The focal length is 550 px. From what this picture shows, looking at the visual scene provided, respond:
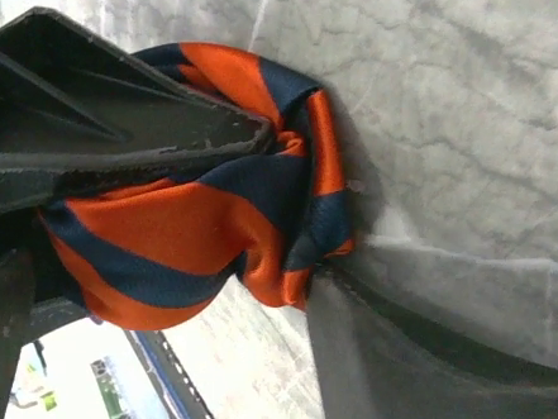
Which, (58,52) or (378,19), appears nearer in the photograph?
(378,19)

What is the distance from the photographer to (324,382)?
0.410 ft

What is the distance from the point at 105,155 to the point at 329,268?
0.196 feet

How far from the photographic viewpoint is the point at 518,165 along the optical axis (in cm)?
9.5

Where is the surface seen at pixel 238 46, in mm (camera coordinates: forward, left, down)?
(153, 12, -46)

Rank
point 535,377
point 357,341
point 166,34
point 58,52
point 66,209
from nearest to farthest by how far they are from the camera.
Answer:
point 535,377 < point 357,341 < point 66,209 < point 58,52 < point 166,34

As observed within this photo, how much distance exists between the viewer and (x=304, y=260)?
0.137 m

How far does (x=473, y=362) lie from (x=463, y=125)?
0.134 feet

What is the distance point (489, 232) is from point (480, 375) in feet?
0.122

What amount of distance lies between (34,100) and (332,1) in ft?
0.276

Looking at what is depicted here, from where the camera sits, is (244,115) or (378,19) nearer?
(378,19)

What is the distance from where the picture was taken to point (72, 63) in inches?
6.14

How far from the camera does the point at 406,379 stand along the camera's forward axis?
80 mm

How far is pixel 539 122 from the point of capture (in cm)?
8.9

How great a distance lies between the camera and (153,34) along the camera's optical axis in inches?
7.94

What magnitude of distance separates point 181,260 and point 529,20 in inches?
3.29

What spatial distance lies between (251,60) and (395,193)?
51 millimetres

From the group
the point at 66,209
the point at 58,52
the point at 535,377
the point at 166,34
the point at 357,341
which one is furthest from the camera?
the point at 166,34

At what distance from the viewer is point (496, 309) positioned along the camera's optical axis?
0.365 ft

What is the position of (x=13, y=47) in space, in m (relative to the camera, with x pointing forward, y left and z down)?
(0.148, 0.077, -0.047)

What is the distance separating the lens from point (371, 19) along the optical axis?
4.30 inches

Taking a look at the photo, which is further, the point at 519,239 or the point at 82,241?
the point at 82,241

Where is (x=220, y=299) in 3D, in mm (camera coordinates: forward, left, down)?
(249, 27, 41)
